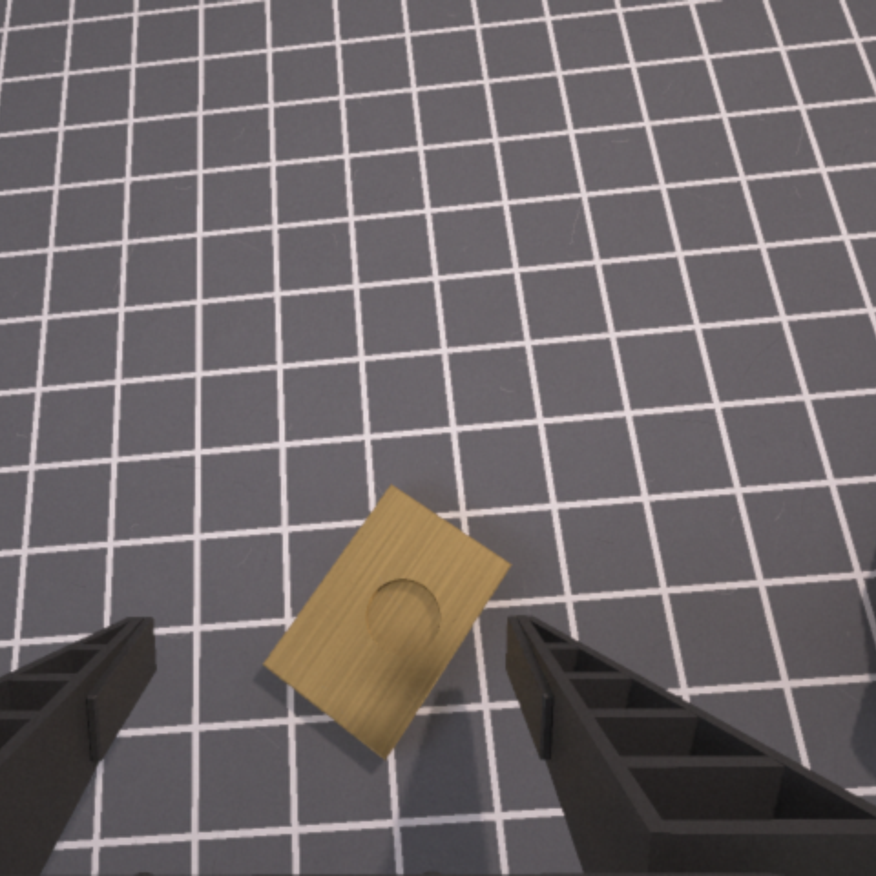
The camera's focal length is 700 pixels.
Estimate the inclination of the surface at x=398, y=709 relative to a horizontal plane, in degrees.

0

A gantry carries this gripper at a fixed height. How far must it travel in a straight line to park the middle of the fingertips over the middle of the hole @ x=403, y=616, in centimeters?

2

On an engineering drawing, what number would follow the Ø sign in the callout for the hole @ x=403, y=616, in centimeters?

2

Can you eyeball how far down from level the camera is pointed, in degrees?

72

